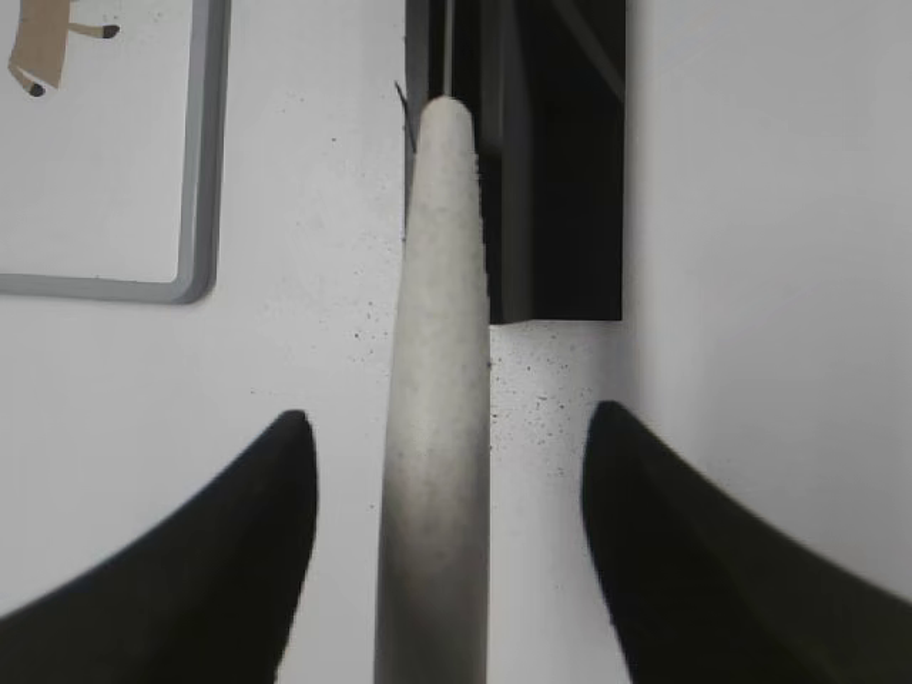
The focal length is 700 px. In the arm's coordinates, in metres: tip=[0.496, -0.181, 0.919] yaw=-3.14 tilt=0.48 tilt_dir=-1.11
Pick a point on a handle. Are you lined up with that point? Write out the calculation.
Handle: pixel (439, 358)
Going straight down, the gripper lands at: (451, 462)
Offset right in the picture ~ -0.001 m
Offset up in the picture ~ 0.019 m
Picture right, in the arm's axes = (cos(yaw), sin(yaw)) = (cos(-3.14), sin(-3.14)) = (-1.000, -0.002)
Picture up, in the arm's axes = (-sin(yaw), cos(yaw)) = (0.002, -1.000)
Move = offset right * picture right + offset up * picture up = -0.001 * (-1.000, -0.002) + 0.019 * (0.002, -1.000) = (0.001, -0.019) m
Goal = tip + move = (0.496, -0.181) + (0.001, -0.019) = (0.497, -0.200) m
Length of the move = sqrt(0.001**2 + (-0.019)**2) = 0.019 m
Lined up (within 0.02 m)? 0.019 < 0.02, so yes
